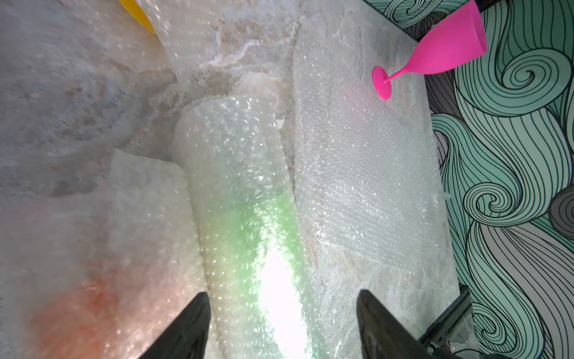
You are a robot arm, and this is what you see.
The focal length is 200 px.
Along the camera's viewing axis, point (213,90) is 23.4 centimeters out.
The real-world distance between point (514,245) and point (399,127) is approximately 42.2 centimeters.
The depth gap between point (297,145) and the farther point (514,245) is 21.9 centimeters.
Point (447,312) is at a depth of 49.8 centimeters.
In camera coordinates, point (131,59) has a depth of 19.3 centimeters.
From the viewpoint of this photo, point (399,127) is 47.4 centimeters away.
